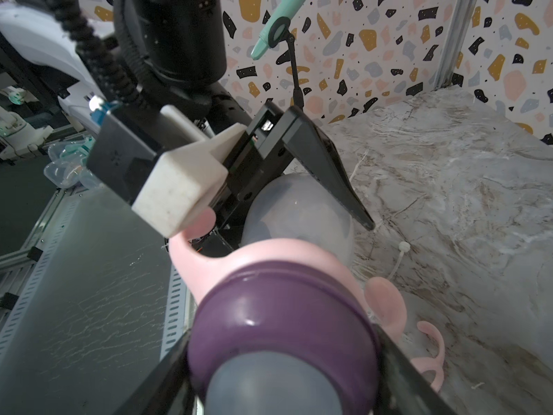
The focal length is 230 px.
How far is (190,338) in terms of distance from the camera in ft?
0.264

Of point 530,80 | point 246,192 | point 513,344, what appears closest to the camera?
point 246,192

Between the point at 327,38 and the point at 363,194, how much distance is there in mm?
408

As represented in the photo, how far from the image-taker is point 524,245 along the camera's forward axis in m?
0.379

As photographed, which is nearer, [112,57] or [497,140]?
[112,57]

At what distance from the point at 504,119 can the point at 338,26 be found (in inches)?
18.48

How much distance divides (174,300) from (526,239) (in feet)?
2.111

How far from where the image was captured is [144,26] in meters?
0.140

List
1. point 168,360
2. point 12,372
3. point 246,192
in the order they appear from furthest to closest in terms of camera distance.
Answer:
point 12,372 > point 246,192 > point 168,360

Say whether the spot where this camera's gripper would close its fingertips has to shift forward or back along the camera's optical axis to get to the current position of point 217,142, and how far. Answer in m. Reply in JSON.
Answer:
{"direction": "forward", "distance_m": 0.031}

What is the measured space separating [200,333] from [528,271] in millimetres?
510

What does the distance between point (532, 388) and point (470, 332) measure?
0.244 ft

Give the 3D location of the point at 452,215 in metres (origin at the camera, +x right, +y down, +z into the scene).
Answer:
(0.341, 0.015, 0.437)

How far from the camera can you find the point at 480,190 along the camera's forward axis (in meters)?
0.457

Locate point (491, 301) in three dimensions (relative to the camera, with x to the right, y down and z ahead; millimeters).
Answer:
(328, 134, 343)

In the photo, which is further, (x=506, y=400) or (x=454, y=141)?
(x=454, y=141)

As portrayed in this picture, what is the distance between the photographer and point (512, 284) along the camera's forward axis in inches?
13.77

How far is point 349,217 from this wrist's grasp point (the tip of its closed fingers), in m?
0.089

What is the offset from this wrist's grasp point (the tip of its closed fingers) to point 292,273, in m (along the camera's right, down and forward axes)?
(0.002, -0.030, -0.019)

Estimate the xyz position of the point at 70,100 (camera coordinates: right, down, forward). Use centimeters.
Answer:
(-29.5, -14.4, 34.1)

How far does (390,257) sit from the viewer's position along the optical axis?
41.7 centimetres

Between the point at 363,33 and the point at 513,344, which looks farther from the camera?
the point at 363,33

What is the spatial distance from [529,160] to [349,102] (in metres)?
0.460

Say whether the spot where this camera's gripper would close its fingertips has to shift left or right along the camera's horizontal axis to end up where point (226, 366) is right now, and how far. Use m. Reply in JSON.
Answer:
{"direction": "left", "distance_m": 0.018}

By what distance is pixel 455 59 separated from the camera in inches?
26.46

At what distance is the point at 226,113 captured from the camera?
0.607 feet

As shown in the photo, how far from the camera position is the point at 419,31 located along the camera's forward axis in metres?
0.631
